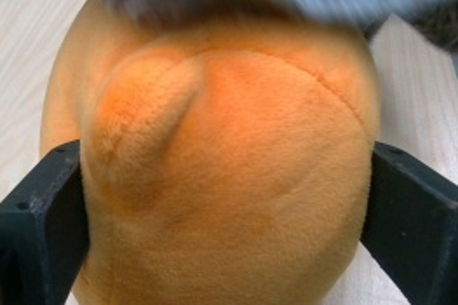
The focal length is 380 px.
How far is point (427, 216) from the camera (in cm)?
7.1
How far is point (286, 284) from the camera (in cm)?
7.7
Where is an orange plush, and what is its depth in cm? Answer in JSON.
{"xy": [218, 108], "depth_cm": 6.6}
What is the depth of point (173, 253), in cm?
7.3
